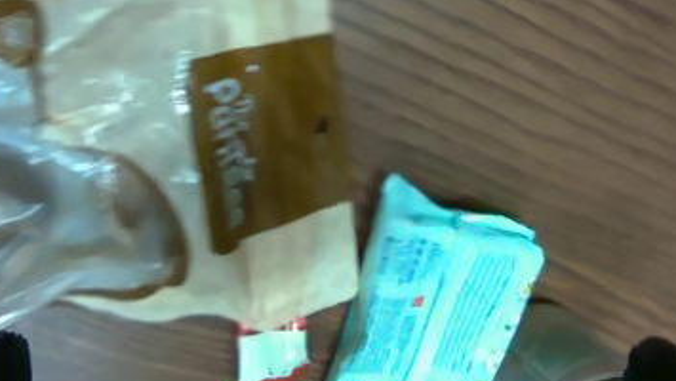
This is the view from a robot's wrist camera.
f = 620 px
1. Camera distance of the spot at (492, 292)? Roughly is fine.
About 260 mm
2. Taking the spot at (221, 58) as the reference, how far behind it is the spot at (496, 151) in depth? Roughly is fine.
About 67 mm
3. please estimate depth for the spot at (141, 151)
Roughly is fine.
About 203 mm
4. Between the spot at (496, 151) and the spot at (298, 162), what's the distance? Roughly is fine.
About 91 mm
